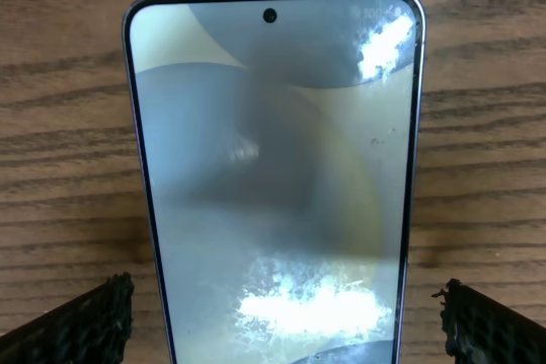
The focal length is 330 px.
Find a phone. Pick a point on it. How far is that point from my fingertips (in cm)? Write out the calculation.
Where the fingertips would meet: at (288, 299), depth ≈ 9.5 cm
Phone: at (276, 82), depth ≈ 8.8 cm
Ahead = object depth - fingertip depth = 8.8 - 9.5 = -0.7 cm
Right of the fingertips ≈ -0.3 cm
Down from the fingertips ≈ -6.0 cm
Distance = √(ahead² + right² + down²) = √((-0.7)² + (-0.3)² + (-6.0)²) = 6.0 cm
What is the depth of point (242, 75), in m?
0.09
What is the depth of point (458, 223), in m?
0.10
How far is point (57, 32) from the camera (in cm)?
9.0
